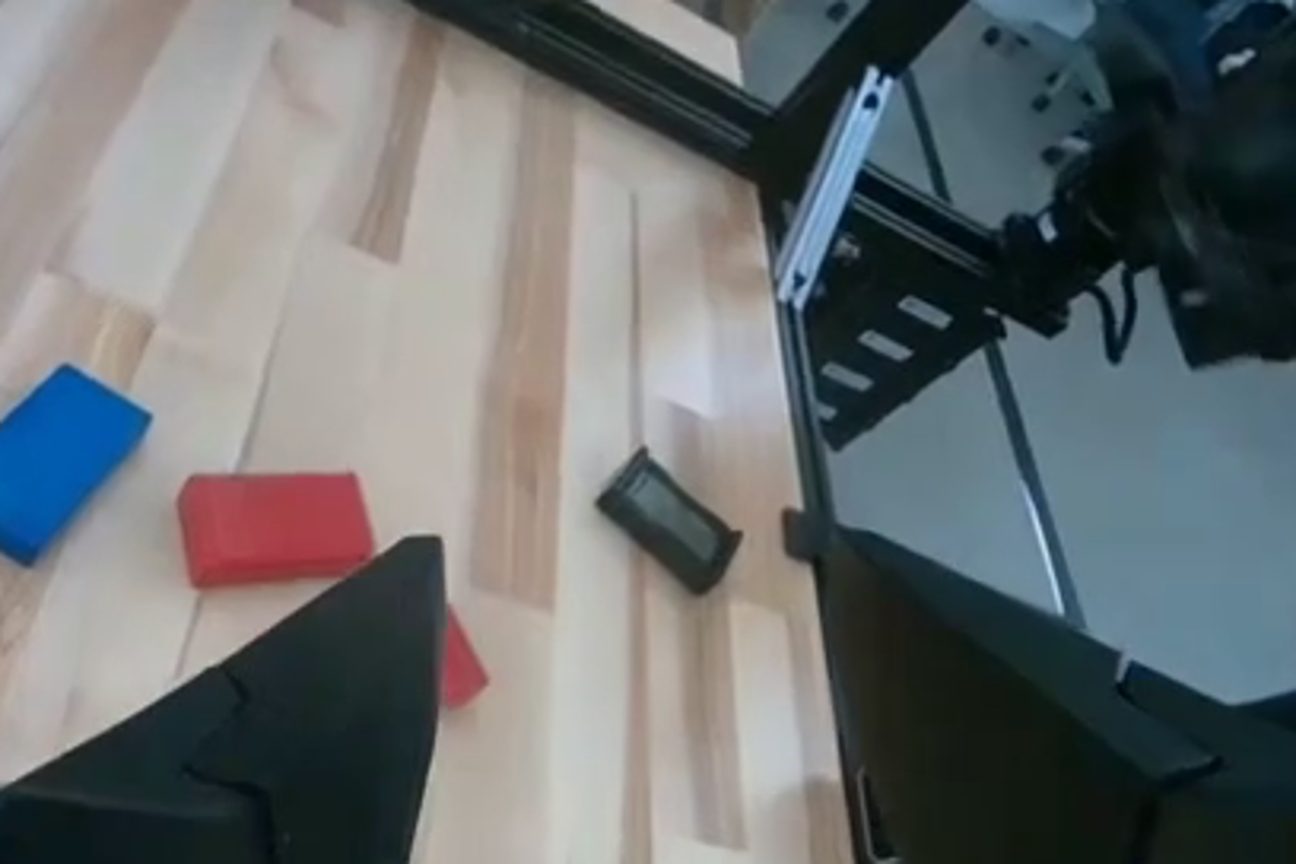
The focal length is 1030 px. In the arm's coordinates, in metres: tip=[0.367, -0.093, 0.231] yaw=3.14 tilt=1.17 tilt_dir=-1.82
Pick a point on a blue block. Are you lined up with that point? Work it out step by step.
Blue block: at (46, 462)
Going straight down, the gripper lands: below the image
Error right in the image ≈ -0.073 m
Error up in the image ≈ 0.144 m
Image right, in the arm's axes = (cos(yaw), sin(yaw)) = (cos(3.14), sin(3.14)) = (-1.000, 0.002)
Image up, in the arm's axes = (-sin(yaw), cos(yaw)) = (-0.002, -1.000)
Move = error right × image right + error up × image up = -0.073 × (-1.000, 0.002) + 0.144 × (-0.002, -1.000) = (0.073, -0.144) m
New position = tip + move = (0.367, -0.093) + (0.073, -0.144) = (0.440, -0.237) m
Length of the move = √(0.073² + (-0.144)²) = 0.161 m
Lined up (within 0.02 m)? 0.161 ≥ 0.02, so no
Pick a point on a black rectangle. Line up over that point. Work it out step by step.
Black rectangle: at (668, 516)
Going straight down, the gripper lands: below the image
Error right in the image ≈ 0.166 m
Error up in the image ≈ 0.210 m
Image right, in the arm's axes = (cos(yaw), sin(yaw)) = (cos(3.14), sin(3.14)) = (-1.000, 0.002)
Image up, in the arm's axes = (-sin(yaw), cos(yaw)) = (-0.002, -1.000)
Move = error right × image right + error up × image up = 0.166 × (-1.000, 0.002) + 0.210 × (-0.002, -1.000) = (-0.166, -0.210) m
New position = tip + move = (0.367, -0.093) + (-0.166, -0.210) = (0.201, -0.303) m
Length of the move = √((-0.166)² + (-0.210)²) = 0.268 m
Already lined up (within 0.02 m)? 0.268 ≥ 0.02, so no
